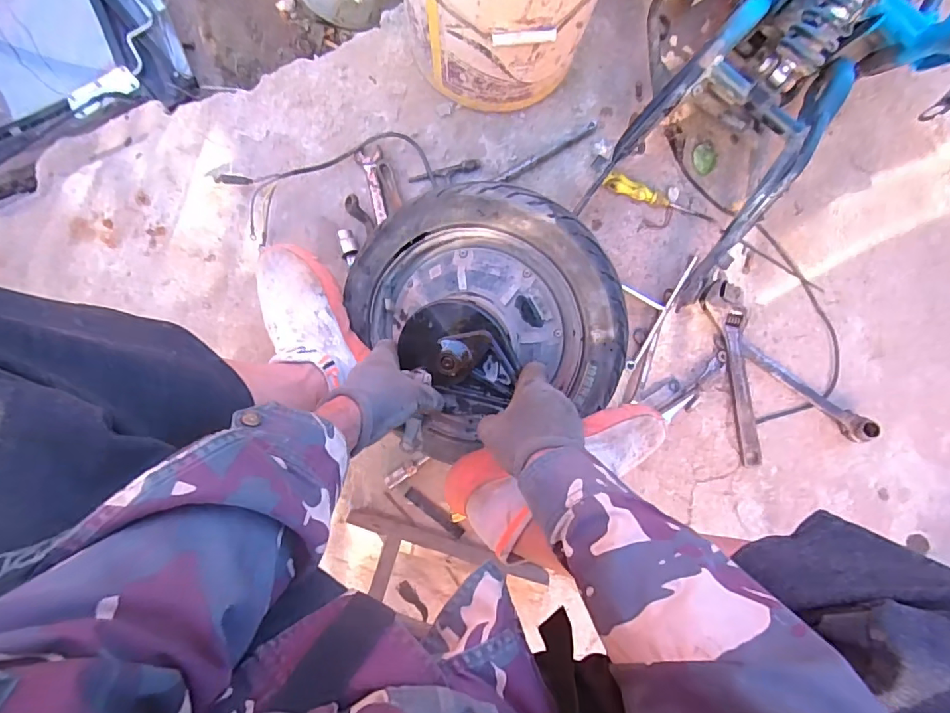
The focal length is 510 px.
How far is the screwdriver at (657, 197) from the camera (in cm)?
80.2
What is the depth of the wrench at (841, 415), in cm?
78.4
